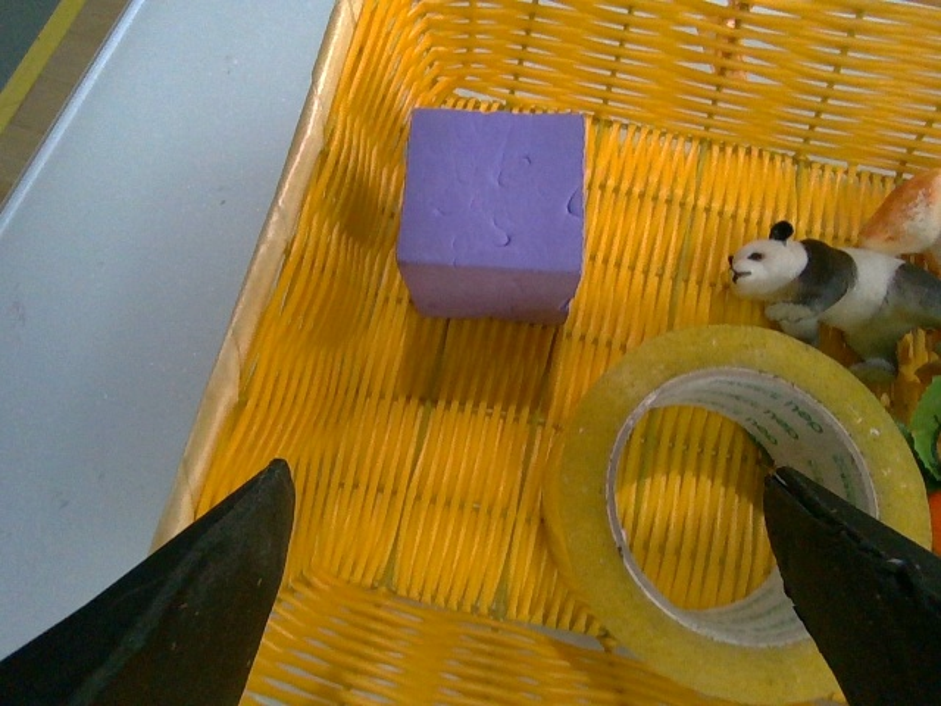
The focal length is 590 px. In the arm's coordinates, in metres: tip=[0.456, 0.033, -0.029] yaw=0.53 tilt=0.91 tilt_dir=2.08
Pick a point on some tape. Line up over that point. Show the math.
Tape: pixel (746, 650)
Going straight down, the gripper lands at: (478, 544)
Gap right in the image ≈ 0.072 m
Gap up in the image ≈ -0.032 m
Image right, in the arm's axes = (cos(yaw), sin(yaw)) = (cos(0.53), sin(0.53)) = (0.863, 0.506)
Image up, in the arm's axes = (-sin(yaw), cos(yaw)) = (-0.506, 0.863)
Move = gap right * image right + gap up * image up = 0.072 * (0.863, 0.506) + (-0.032) * (-0.506, 0.863) = (0.078, 0.009) m
New position = tip + move = (0.456, 0.033) + (0.078, 0.009) = (0.534, 0.042) m
Length of the move = sqrt(0.078^2 + 0.009^2) = 0.079 m
Lined up already (within 0.02 m)? 0.079 >= 0.02, so no
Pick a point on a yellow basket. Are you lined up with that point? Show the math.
Yellow basket: pixel (740, 116)
Going straight down, the gripper lands at: (478, 544)
Gap right in the image ≈ 0.109 m
Gap up in the image ≈ 0.175 m
Image right, in the arm's axes = (cos(yaw), sin(yaw)) = (cos(0.53), sin(0.53)) = (0.863, 0.506)
Image up, in the arm's axes = (-sin(yaw), cos(yaw)) = (-0.506, 0.863)
Move = gap right * image right + gap up * image up = 0.109 * (0.863, 0.506) + 0.175 * (-0.506, 0.863) = (0.006, 0.206) m
New position = tip + move = (0.456, 0.033) + (0.006, 0.206) = (0.462, 0.239) m
Length of the move = sqrt(0.006^2 + 0.206^2) = 0.206 m
Lined up (within 0.02 m)? 0.206 >= 0.02, so no
